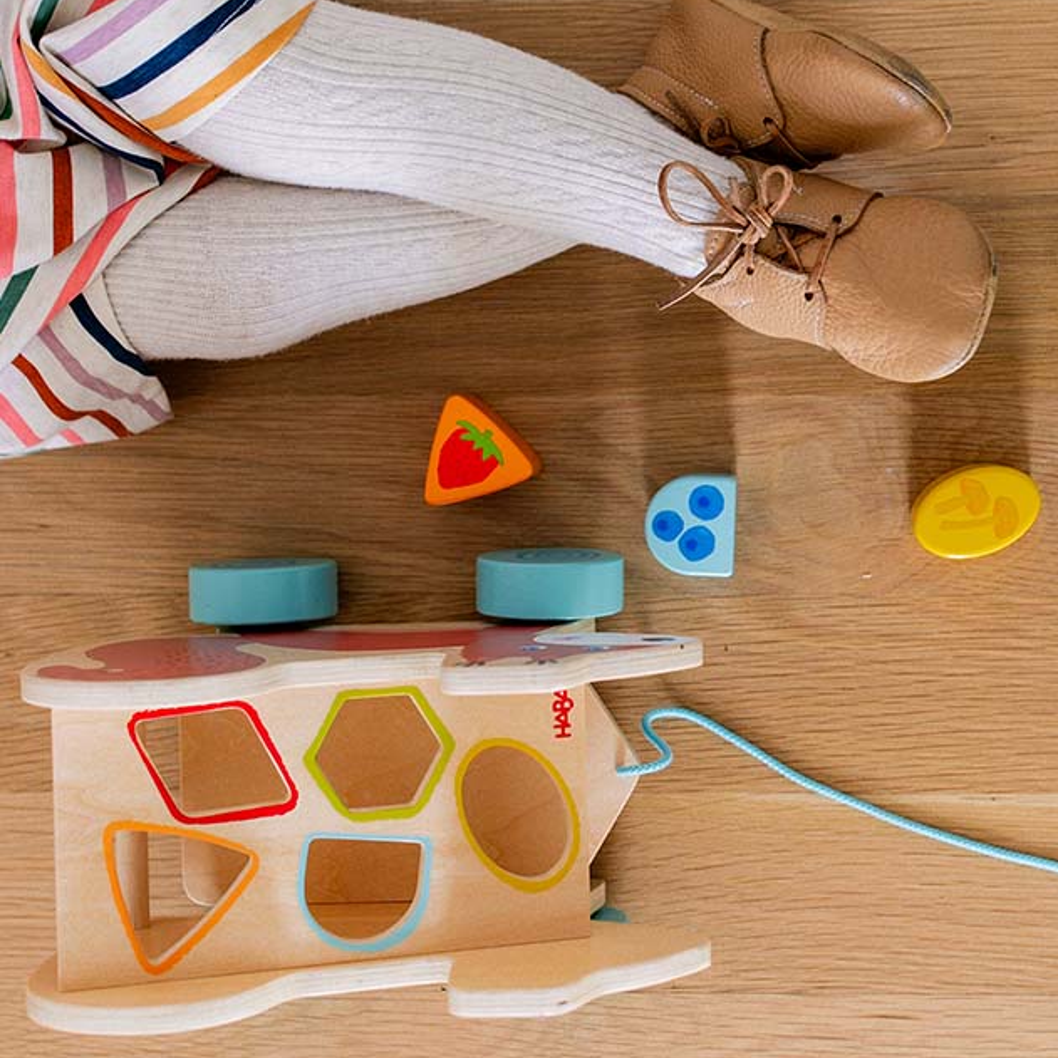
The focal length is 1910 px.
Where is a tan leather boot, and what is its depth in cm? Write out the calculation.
Location: (845, 270)
Edges: (664, 207), (986, 317)
Apparent span = sqrt((986 - 664)**2 + (317 - 207)**2) = 340 px
Real span ~ 11.8 cm
Depth = focal length * real span / apparent span = 1910 * 11.8 / 340 = 66.3 cm
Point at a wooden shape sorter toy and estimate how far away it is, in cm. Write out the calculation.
Location: (341, 824)
Edges: (59, 844), (627, 798)
Apparent span = sqrt((627 - 59)**2 + (844 - 798)**2) = 570 px
Real span ~ 18.9 cm
Depth = focal length * real span / apparent span = 1910 * 18.9 / 570 = 63.3 cm
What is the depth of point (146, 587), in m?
0.716
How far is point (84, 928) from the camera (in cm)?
61.4
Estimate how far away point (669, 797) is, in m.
0.725
